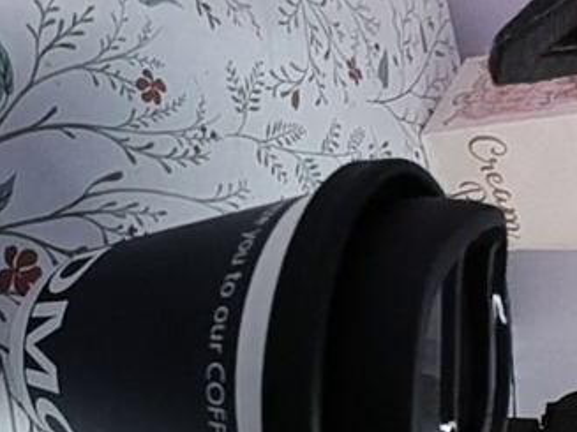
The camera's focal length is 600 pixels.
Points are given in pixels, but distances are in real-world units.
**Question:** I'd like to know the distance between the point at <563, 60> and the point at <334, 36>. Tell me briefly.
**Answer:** Around 207 mm.

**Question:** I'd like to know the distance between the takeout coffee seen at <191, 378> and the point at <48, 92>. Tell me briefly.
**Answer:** Around 117 mm.

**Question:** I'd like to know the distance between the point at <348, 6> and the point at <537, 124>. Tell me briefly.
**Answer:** Around 156 mm.

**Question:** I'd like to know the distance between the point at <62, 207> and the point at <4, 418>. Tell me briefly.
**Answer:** Around 68 mm.

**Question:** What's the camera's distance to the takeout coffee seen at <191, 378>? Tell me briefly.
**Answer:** Its depth is about 103 mm.

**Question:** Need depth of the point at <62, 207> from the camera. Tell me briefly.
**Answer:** Depth: 178 mm.

